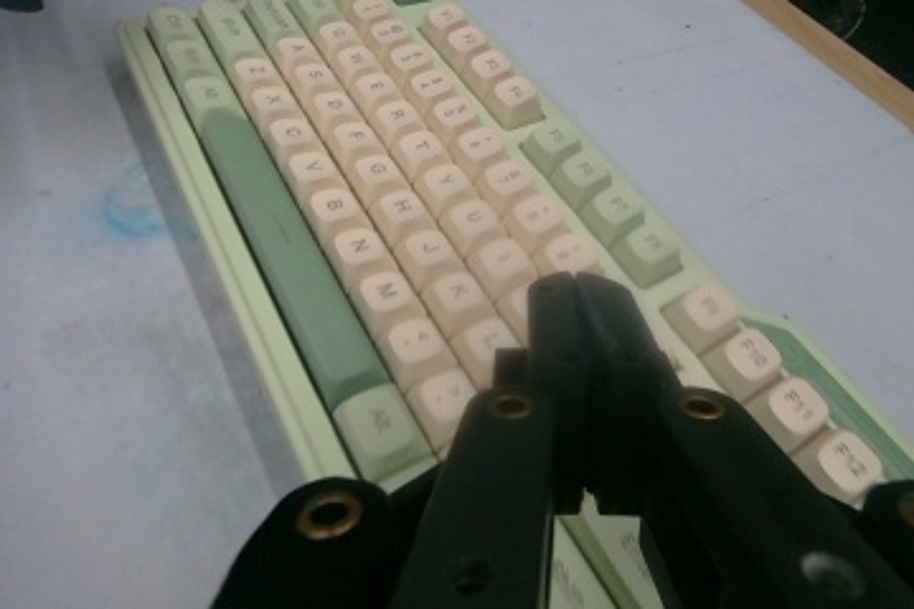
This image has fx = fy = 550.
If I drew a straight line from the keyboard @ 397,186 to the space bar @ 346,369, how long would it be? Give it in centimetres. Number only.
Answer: 7.1
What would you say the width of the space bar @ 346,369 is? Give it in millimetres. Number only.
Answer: 17
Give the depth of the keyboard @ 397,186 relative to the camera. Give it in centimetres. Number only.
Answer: 18.8
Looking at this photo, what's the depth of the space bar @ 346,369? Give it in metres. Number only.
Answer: 0.146
